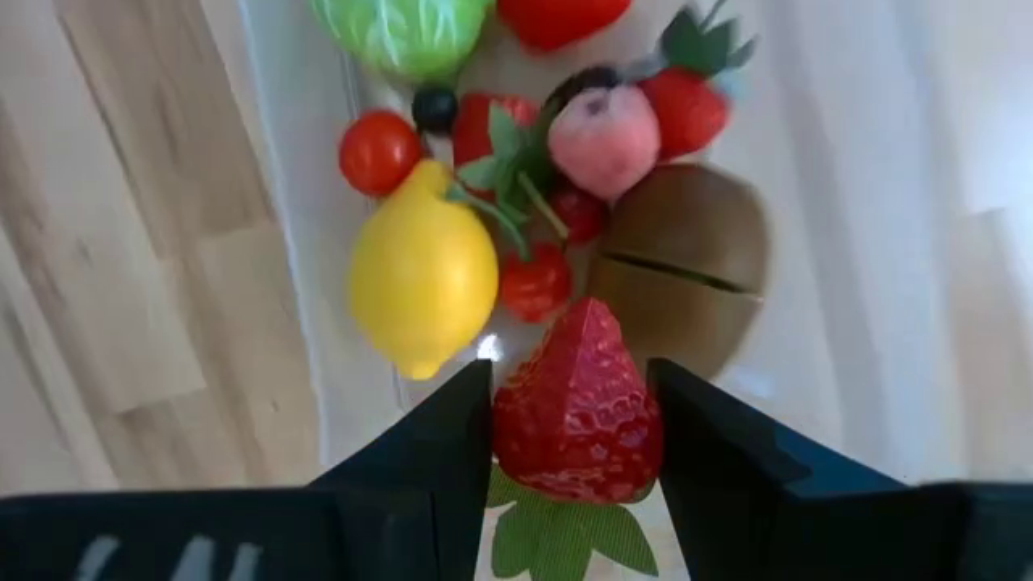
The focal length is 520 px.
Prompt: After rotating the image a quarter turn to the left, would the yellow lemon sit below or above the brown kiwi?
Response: below

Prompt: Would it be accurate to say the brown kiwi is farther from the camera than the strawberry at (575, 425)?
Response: yes

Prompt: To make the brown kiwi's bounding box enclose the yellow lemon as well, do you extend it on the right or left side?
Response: left

